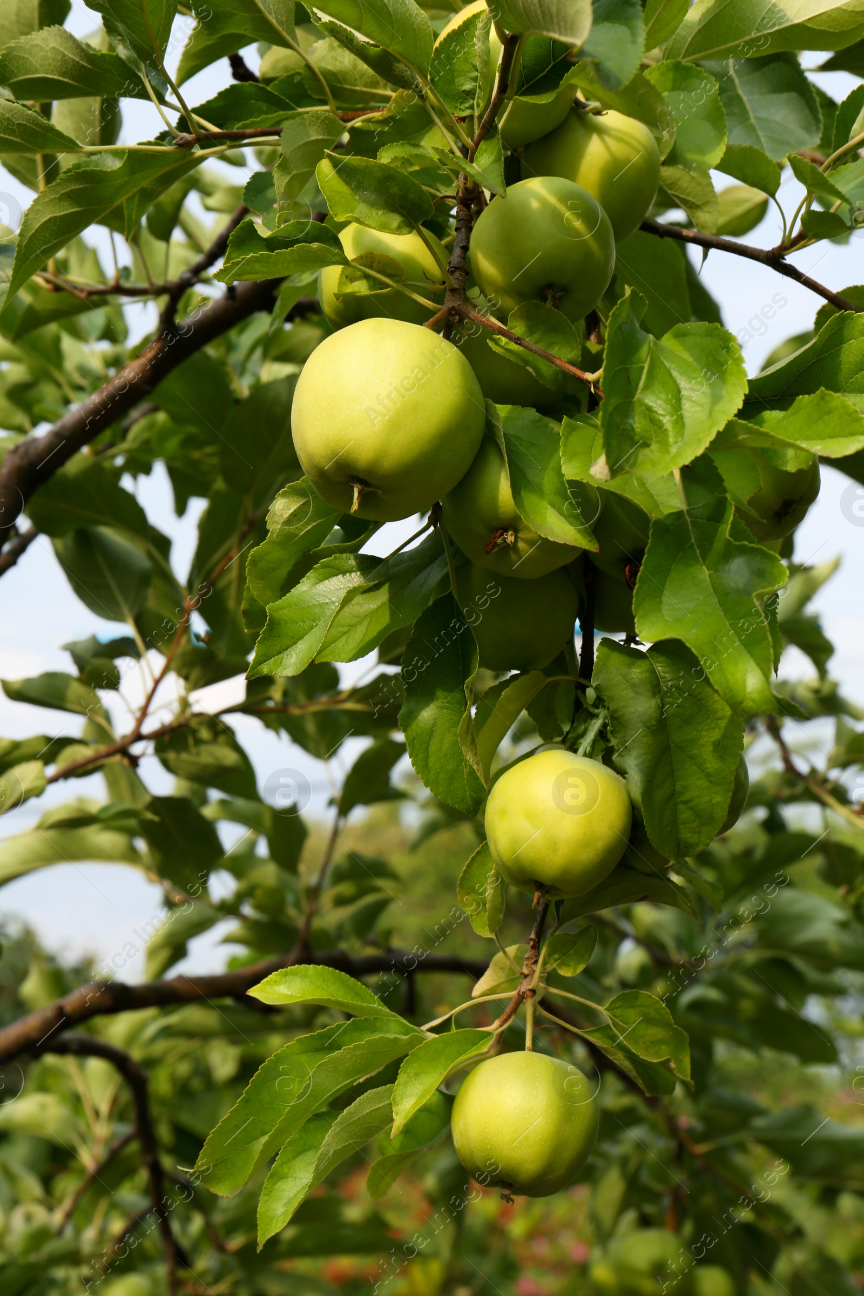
Does the spot at pixel (437, 755) or the green leaf near (711, 600) sit farther from the camera? spot at pixel (437, 755)
What distance separates the green leaf near (711, 600) from the spot at pixel (433, 396) (centimeters)? 12.9
If I'm looking through this camera, how far away is the green apple near (385, 418) (centimeters)? 54.3
please estimate depth for the spot at pixel (434, 415)
Use centimeters. 54.8
Estimate how far the green apple near (385, 418) lies from the spot at pixel (437, 755) in the physical scene. Use centimeters. 16.4
